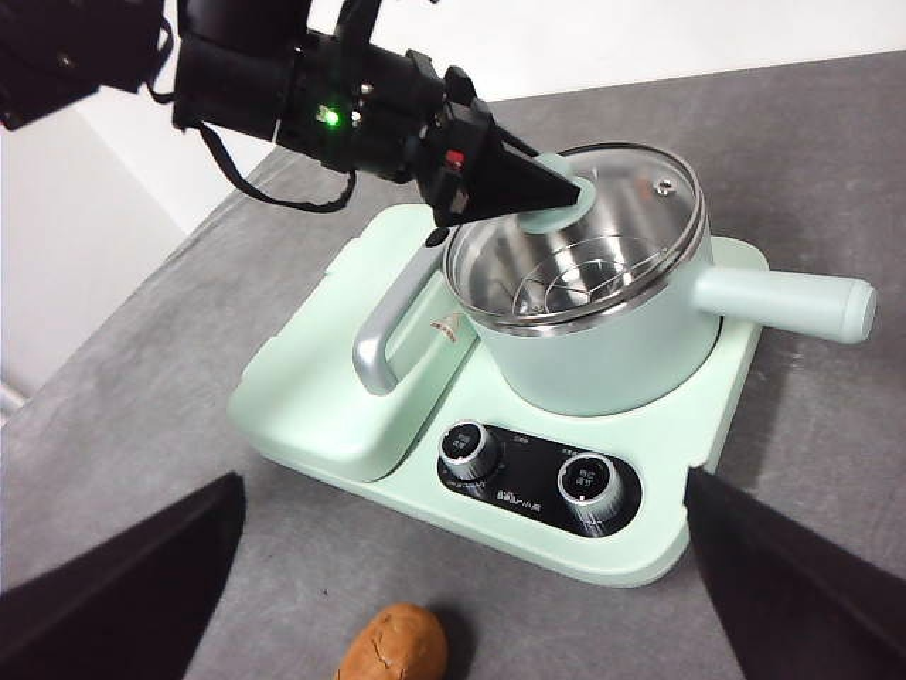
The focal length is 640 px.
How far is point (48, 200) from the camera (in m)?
1.358
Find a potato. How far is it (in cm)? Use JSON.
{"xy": [392, 645], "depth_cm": 36.0}
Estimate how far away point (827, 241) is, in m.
0.482
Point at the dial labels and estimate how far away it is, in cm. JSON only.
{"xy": [520, 497], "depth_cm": 37.8}
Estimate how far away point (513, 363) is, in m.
0.391
